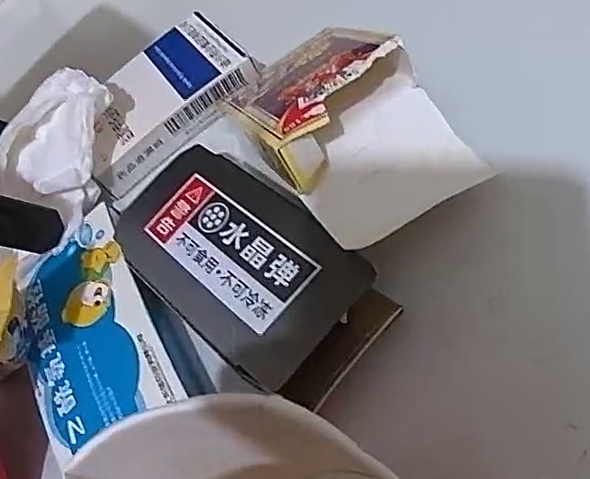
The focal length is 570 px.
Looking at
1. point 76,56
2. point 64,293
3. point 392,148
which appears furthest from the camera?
point 76,56

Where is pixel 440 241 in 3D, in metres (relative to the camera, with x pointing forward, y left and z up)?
(0.188, -0.049, 0.000)

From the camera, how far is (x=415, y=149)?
0.603 feet

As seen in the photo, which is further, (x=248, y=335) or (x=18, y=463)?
(x=18, y=463)

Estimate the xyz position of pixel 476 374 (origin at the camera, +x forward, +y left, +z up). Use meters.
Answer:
(0.163, -0.055, -0.041)

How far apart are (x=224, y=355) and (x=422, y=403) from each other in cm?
6.3

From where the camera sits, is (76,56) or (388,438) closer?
(388,438)

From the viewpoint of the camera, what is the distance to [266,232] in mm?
182

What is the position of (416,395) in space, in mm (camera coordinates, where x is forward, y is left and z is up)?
(166, -37, -48)

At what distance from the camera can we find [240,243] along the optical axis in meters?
0.183

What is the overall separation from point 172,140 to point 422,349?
0.149 metres

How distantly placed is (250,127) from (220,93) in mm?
67

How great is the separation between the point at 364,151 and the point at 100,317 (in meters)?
0.109

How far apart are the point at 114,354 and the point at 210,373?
0.035m

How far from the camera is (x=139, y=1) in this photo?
0.344 m

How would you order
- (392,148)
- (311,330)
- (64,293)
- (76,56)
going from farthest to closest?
1. (76,56)
2. (64,293)
3. (392,148)
4. (311,330)

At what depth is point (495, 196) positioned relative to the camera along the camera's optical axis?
190 millimetres

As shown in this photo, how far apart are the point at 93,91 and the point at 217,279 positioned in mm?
112

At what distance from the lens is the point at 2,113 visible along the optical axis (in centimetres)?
34.5

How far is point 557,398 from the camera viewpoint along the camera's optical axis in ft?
0.493

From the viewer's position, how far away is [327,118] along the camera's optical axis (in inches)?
6.59

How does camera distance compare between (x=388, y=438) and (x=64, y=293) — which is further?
(x=64, y=293)

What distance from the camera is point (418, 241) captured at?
0.191 m
